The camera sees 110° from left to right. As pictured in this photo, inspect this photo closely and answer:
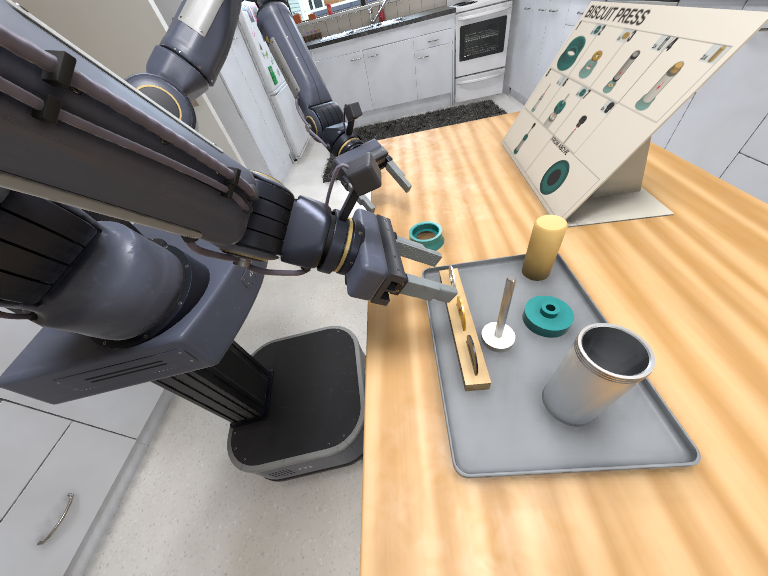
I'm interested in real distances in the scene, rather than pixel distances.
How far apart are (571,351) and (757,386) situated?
0.247 meters

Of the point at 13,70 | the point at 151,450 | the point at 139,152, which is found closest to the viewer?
the point at 13,70

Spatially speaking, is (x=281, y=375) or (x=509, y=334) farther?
(x=281, y=375)

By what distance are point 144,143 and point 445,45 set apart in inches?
160.60

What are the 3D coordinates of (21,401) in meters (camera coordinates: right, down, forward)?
(-1.094, 0.342, 0.812)

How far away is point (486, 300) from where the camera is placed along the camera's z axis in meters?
0.426

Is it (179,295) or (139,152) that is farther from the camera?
(179,295)

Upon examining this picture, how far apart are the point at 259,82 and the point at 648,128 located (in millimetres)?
3198

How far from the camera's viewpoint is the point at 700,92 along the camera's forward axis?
127.3 cm

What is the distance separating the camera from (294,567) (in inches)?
33.00

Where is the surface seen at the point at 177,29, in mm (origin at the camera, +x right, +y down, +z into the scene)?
(-366, -458, 476)

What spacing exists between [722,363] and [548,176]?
1.348 feet

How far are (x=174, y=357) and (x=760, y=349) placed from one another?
0.730 metres

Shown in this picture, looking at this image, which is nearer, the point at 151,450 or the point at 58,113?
the point at 58,113

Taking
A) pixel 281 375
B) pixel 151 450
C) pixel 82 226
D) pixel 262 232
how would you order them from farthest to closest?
pixel 151 450 > pixel 281 375 > pixel 82 226 > pixel 262 232

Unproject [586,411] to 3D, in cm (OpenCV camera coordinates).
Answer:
(19.6, 12.0, 26.0)

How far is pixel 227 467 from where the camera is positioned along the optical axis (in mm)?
1068

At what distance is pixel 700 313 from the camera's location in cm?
35.6

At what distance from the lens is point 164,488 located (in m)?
1.058

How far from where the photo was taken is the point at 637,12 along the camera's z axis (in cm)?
45.9

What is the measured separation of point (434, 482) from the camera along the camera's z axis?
28.7 cm

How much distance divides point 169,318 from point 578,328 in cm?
55.2

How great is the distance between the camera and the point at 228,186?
0.595ft
